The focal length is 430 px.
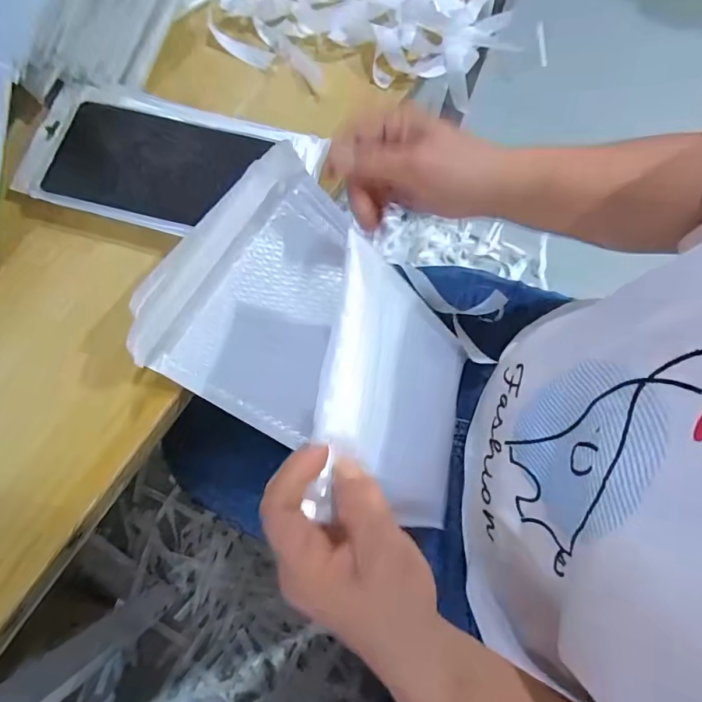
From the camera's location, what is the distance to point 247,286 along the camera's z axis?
0.35 meters

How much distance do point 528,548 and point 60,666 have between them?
36.67 inches

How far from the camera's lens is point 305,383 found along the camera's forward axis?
0.38 m

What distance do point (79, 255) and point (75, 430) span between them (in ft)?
0.51

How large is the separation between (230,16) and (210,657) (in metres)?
1.09

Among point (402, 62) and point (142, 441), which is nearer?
point (142, 441)

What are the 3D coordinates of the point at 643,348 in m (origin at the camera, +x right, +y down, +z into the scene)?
(0.157, -0.001, 0.231)

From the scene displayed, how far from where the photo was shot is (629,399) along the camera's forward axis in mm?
233

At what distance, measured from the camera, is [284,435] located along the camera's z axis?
1.240 feet

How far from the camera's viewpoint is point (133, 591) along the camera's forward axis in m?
0.86

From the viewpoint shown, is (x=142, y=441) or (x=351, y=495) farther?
(x=142, y=441)

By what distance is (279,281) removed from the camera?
1.167 feet

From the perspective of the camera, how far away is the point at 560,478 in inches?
10.50

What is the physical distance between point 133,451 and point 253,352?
122mm

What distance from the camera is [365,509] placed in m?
0.23

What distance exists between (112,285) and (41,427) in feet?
0.42

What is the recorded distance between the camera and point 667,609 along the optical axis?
0.602ft

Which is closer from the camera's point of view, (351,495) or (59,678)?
(351,495)

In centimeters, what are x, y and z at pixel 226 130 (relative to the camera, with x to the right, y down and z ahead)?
(-11.5, -20.3, 39.4)

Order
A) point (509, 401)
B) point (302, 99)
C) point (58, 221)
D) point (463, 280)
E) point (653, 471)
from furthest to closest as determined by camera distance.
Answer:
1. point (463, 280)
2. point (302, 99)
3. point (58, 221)
4. point (509, 401)
5. point (653, 471)

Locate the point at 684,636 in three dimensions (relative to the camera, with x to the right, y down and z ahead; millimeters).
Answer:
(137, 117, 176)

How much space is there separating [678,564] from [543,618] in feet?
0.49

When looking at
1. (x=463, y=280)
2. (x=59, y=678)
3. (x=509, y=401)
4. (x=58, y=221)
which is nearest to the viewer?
(x=509, y=401)
